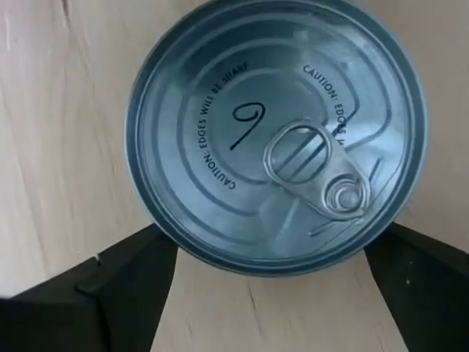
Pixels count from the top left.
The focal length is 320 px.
- the can vertical offset from gripper line, end-effector frame (meters; count down as positive): -0.039
